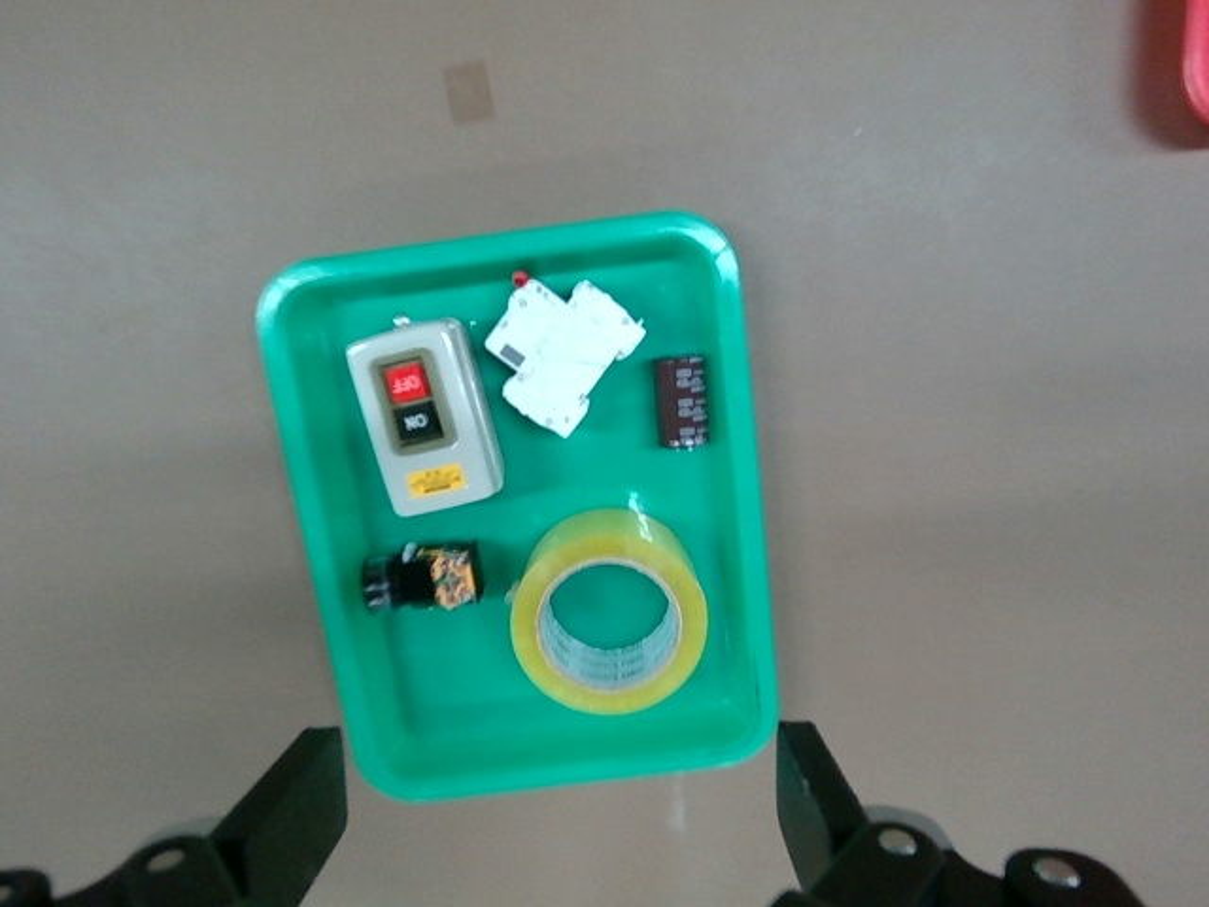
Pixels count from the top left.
If you convert top-origin pixel y to y-up coordinates using y' = height - y, which has the larger y', the yellow label at (x=439, y=480) or the tape at (x=628, y=679)?
the yellow label
To crop this photo so the tape at (x=628, y=679) stays in but the yellow label at (x=439, y=480) is cut off, which side should I trim from, right or left?
left
If the robot must push one through a tight opening, which is the riskier choice, the tape at (x=628, y=679) or the green tray at (x=446, y=717)?
the green tray
False or true: the tape at (x=628, y=679) is not smaller than the green tray at (x=446, y=717) in real life?
false
Which side edge of the image is the tape at (x=628, y=679) not nearer to than the yellow label at (x=439, y=480), right or left?
left
